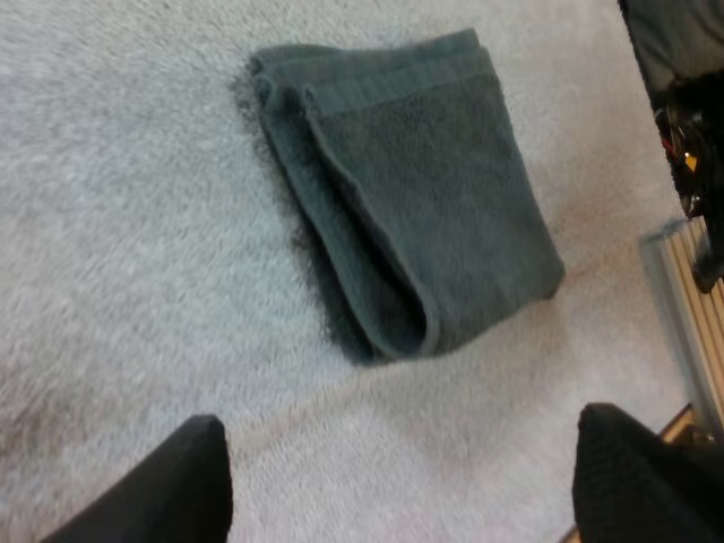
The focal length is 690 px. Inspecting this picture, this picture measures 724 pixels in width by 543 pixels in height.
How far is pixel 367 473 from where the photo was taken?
0.297m

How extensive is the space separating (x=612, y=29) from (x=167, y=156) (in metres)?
0.409

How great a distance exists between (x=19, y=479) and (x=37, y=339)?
0.042 meters

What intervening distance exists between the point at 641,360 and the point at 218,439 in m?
0.428

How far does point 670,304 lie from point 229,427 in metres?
0.372

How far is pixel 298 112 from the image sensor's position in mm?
296

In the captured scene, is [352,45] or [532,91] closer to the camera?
[352,45]

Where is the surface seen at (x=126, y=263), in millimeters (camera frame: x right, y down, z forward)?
(-88, -7, 243)

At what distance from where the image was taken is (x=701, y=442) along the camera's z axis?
486 millimetres

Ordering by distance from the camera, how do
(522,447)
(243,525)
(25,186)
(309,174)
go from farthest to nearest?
1. (522,447)
2. (309,174)
3. (243,525)
4. (25,186)

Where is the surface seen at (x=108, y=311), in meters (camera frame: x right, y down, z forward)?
(-0.091, 0.009, 0.236)

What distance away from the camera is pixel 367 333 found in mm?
292

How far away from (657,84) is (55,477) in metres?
1.076

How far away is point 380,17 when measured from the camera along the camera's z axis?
36.1 cm

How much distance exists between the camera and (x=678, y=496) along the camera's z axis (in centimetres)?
7.4

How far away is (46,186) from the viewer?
0.231m

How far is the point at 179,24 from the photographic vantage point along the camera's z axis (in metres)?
0.279

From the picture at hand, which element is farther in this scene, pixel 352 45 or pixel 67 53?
pixel 352 45

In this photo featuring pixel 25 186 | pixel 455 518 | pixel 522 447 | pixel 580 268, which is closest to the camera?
pixel 25 186

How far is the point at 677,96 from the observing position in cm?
109.2

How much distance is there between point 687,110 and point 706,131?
6.0 cm

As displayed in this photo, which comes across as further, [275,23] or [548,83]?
[548,83]

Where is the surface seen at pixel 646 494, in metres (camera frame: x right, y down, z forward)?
(0.032, 0.025, 0.081)
